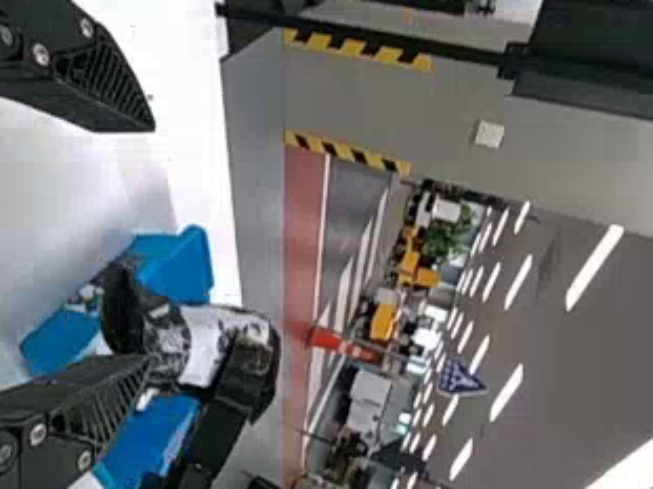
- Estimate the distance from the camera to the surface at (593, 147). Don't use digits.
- Two hundred twenty-one centimetres
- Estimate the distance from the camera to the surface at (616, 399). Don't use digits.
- Three hundred fifty-eight centimetres
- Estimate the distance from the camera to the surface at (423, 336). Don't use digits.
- One thousand fifty centimetres
